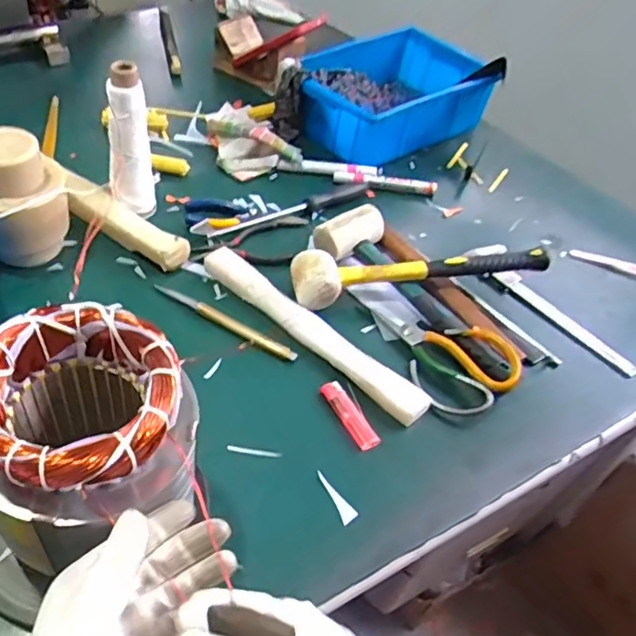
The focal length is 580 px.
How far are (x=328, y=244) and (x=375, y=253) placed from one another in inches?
2.29

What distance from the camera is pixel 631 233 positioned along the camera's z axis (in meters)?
0.955

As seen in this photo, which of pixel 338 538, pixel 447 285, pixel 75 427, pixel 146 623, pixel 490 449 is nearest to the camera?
pixel 146 623

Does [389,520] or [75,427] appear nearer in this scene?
[75,427]

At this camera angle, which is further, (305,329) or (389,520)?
(305,329)

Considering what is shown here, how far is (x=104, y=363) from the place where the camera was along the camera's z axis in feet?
1.267

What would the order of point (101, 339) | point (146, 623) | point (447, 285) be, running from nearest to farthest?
point (146, 623), point (101, 339), point (447, 285)

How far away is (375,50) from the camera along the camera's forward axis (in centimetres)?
110.8

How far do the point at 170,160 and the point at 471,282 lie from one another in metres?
0.428

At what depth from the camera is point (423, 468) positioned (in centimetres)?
53.8

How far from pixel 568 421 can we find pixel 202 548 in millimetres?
443

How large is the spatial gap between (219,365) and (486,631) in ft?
3.218

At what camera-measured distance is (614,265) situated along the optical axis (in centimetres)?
85.0

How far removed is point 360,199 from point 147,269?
0.320 meters

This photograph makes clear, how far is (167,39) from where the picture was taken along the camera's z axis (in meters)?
1.154

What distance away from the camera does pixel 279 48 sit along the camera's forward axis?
3.365 feet

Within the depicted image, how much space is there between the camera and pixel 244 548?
0.462m

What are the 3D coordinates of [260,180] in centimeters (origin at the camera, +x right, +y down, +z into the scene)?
(-8.6, -18.8, 84.9)

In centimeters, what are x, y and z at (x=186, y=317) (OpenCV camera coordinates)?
(-14.5, 0.1, 62.7)

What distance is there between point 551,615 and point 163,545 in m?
1.185

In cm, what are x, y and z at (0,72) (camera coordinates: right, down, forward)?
(-57.2, -43.6, 104.6)

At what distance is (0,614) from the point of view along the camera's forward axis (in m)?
0.372

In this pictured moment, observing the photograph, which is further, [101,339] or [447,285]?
[447,285]
